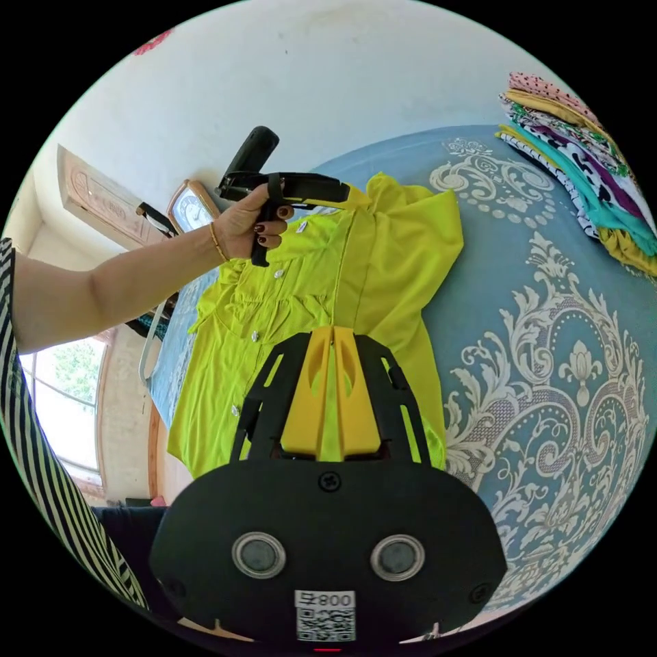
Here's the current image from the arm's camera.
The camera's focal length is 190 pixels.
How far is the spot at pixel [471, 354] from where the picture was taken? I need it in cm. About 19.2cm from the camera.
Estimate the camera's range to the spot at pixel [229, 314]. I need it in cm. It's roughly 53.5cm from the lens.
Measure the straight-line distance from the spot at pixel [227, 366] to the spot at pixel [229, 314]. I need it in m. 0.166m
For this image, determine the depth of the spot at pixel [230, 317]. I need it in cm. Close to 52.7cm.
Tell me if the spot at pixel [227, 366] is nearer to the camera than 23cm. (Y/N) N
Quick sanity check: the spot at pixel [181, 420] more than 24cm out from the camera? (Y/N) Y
